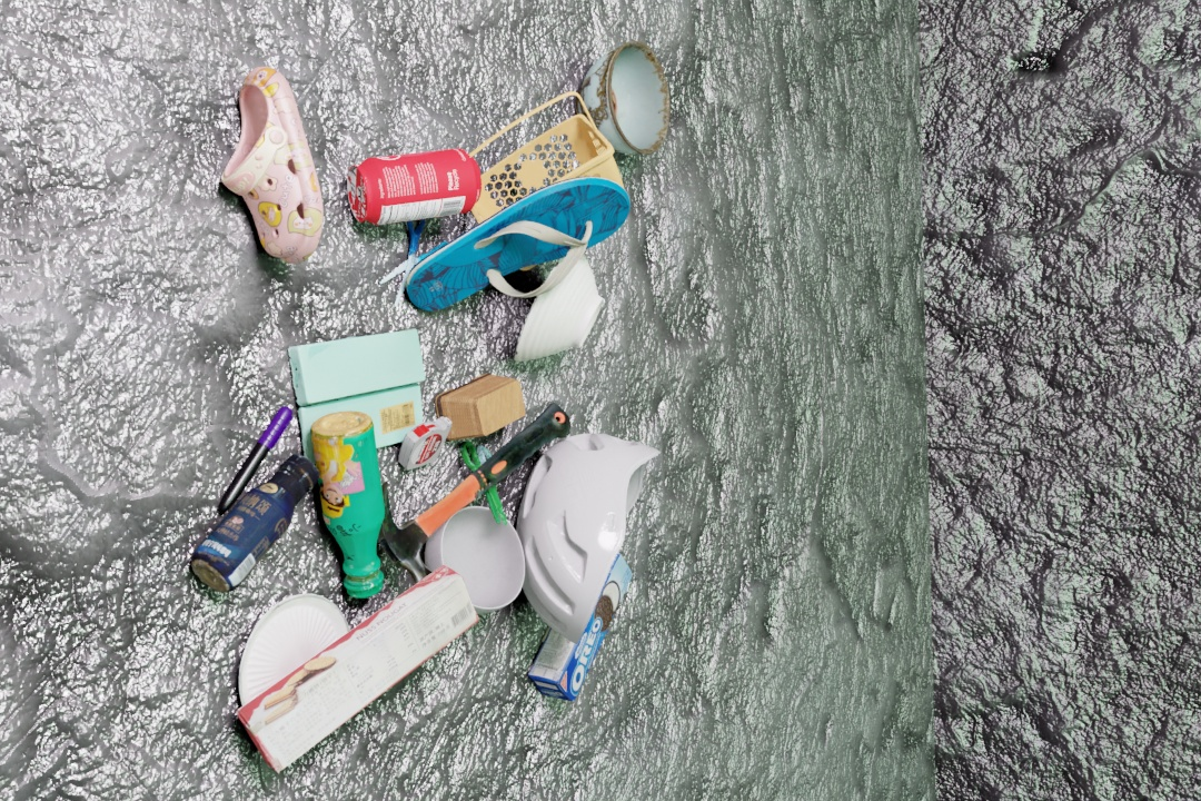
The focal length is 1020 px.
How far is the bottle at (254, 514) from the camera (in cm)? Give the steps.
Endpoints: (308, 459), (203, 583)
True size ≈ 16.6 cm
Apparent size = sqrt((308 - 203)^2 + (583 - 459)^2) = 162 px
Depth = focal length * true size / apparent size = 1020 * 16.6 / 162 = 104.5 cm
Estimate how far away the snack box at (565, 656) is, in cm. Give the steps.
Endpoints: (619, 554), (548, 696)
True size ≈ 23.1 cm
Apparent size = sqrt((619 - 548)^2 + (696 - 554)^2) = 159 px
Depth = focal length * true size / apparent size = 1020 * 23.1 / 159 = 148.2 cm
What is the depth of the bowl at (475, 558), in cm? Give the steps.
Endpoints: (438, 528), (518, 594)
True size ≈ 13.0 cm
Apparent size = sqrt((518 - 438)^2 + (594 - 528)^2) = 104 px
Depth = focal length * true size / apparent size = 1020 * 13.0 / 104 = 127.5 cm
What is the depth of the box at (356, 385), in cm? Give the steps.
Endpoints: (295, 397), (424, 378)
True size ≈ 15.0 cm
Apparent size = sqrt((424 - 295)^2 + (397 - 378)^2) = 130 px
Depth = focal length * true size / apparent size = 1020 * 15.0 / 130 = 117.7 cm
